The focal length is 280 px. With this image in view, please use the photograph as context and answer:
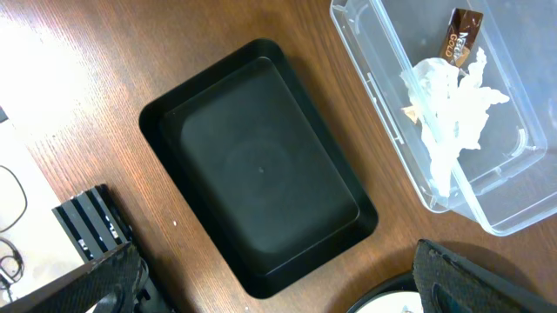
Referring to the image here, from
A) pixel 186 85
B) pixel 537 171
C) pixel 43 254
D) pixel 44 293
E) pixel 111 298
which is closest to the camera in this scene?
pixel 44 293

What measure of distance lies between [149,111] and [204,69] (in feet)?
0.270

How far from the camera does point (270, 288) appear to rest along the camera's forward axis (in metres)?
0.363

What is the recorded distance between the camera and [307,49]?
14.40 inches

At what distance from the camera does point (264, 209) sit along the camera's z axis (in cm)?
37.3

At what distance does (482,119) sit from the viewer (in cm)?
34.6

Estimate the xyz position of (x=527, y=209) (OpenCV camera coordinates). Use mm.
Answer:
(263, 56, 297)

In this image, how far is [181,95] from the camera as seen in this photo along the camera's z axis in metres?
0.343

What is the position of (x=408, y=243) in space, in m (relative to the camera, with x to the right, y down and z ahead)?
(0.178, 0.120, 0.390)

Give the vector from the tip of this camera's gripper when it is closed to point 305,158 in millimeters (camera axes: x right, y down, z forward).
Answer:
(35, -32, 277)

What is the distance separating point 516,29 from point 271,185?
1.231 ft

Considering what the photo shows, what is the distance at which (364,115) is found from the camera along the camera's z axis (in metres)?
0.376

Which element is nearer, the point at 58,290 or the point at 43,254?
the point at 58,290

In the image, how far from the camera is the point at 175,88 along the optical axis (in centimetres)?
32.5

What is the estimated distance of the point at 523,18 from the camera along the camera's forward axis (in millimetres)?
342

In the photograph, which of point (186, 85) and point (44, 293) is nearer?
point (44, 293)

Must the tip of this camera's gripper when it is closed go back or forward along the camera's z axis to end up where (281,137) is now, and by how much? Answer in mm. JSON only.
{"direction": "forward", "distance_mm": 273}

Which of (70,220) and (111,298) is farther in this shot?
(70,220)

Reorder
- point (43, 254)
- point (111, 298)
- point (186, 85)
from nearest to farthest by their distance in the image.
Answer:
point (111, 298) → point (186, 85) → point (43, 254)

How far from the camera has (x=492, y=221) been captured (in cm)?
30.0

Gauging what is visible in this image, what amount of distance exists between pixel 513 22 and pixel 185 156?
1.490 ft

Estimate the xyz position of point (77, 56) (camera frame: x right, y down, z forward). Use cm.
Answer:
(-25.3, -12.7, 34.9)

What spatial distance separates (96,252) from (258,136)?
0.816ft

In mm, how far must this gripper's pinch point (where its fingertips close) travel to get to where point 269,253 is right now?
298

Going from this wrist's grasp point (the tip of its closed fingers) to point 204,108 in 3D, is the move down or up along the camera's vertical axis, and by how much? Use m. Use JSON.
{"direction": "up", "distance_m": 0.096}

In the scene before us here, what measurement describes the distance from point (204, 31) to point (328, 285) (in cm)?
37.3

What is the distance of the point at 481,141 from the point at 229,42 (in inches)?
14.32
